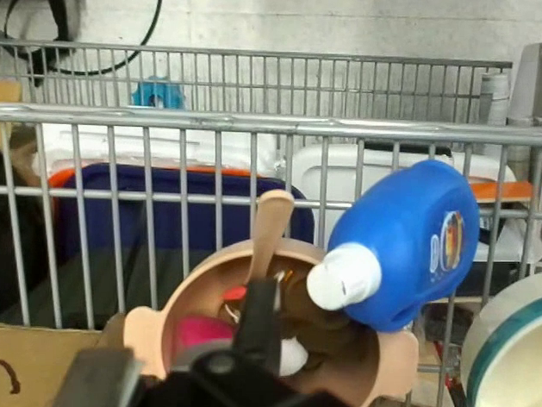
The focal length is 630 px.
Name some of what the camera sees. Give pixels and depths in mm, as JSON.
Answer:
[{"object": "pink bowl", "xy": [398, 363], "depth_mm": 322}, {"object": "blue bottle", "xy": [408, 243], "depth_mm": 268}]

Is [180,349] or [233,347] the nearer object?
[233,347]

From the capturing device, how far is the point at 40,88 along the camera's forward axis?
1110 mm

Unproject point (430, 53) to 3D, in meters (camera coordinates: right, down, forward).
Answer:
(0.261, -0.245, 1.024)

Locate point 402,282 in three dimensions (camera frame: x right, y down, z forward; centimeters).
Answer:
(5.7, 3.4, 26.8)

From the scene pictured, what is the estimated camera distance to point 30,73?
1096mm

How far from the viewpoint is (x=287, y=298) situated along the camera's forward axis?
0.31 m

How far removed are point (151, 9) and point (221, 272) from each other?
838mm

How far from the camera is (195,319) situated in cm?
35.1

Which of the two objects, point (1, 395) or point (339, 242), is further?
point (1, 395)

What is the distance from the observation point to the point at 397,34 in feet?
3.35

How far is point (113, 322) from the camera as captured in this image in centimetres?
36.2

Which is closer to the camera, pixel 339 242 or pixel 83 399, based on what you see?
pixel 83 399

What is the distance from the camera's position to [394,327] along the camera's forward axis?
299 mm

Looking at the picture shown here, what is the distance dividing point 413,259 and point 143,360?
158mm

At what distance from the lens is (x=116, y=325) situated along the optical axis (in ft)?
1.17

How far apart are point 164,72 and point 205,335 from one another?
79.5cm

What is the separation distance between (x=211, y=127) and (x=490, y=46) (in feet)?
2.58
